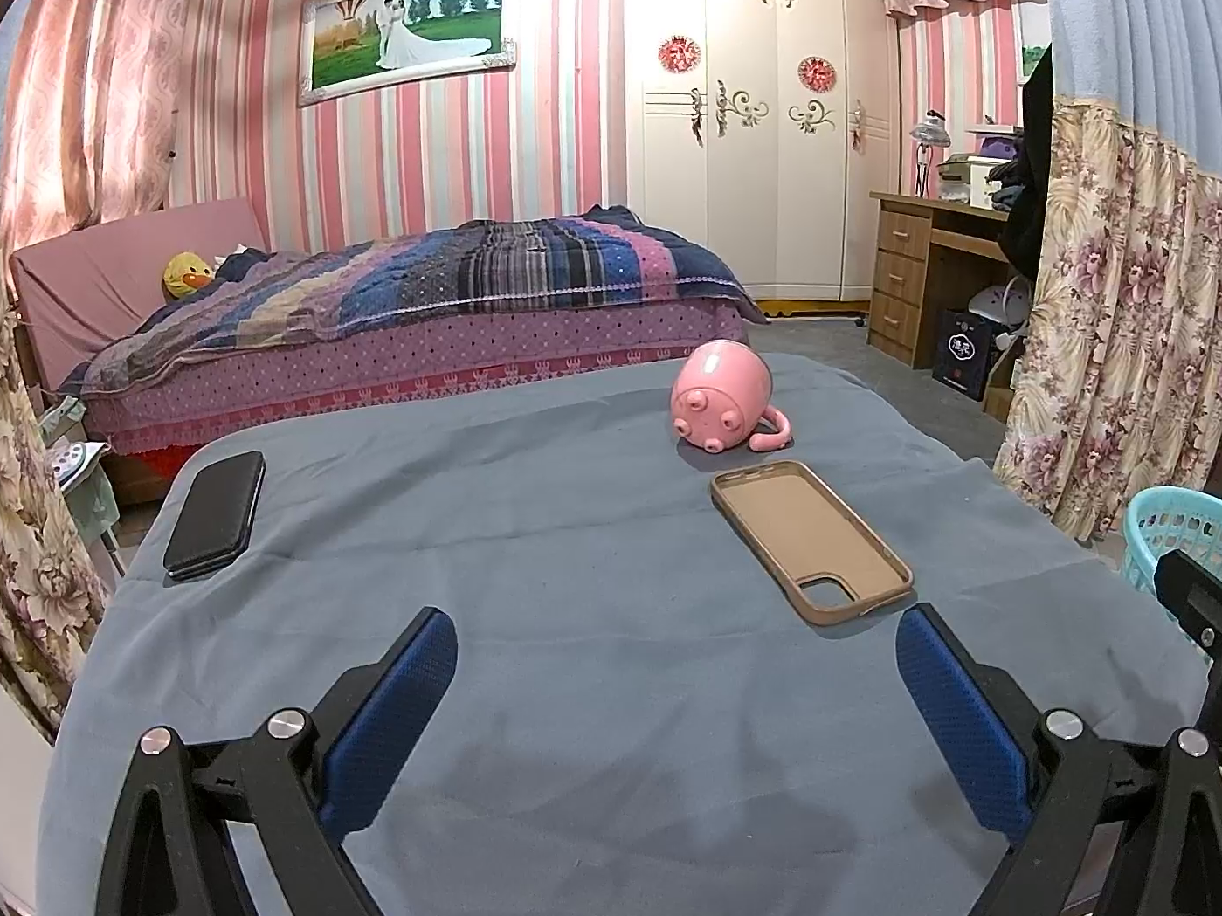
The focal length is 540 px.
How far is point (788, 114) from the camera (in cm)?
233.5
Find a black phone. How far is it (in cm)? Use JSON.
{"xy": [229, 510], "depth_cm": 32.0}
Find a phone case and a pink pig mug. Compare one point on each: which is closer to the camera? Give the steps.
Phone case: at (797, 526), depth ~ 34.2 cm
Pink pig mug: at (719, 404), depth ~ 40.8 cm
Depths: 34.2 < 40.8
Closer: phone case
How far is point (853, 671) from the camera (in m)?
0.240
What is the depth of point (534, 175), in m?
2.734
